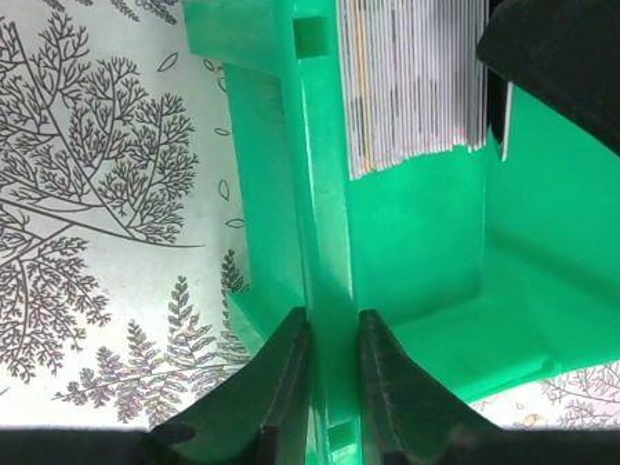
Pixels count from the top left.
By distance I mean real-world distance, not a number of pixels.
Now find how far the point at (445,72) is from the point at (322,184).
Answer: 1.6 in
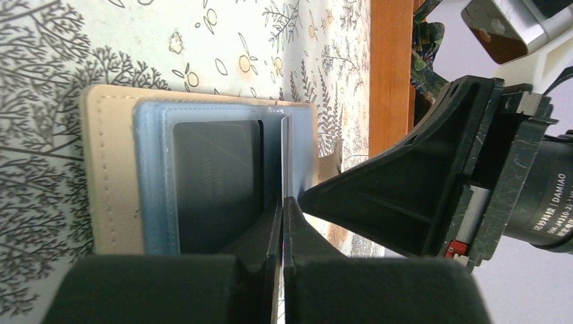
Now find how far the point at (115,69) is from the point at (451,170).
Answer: 5.9 in
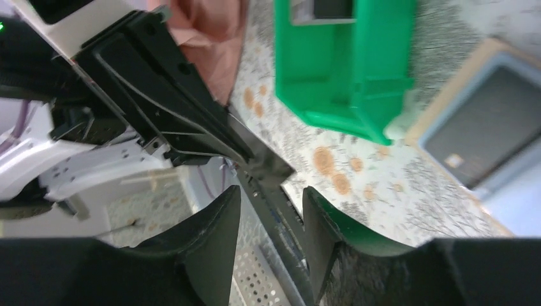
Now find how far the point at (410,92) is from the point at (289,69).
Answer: 4.9 in
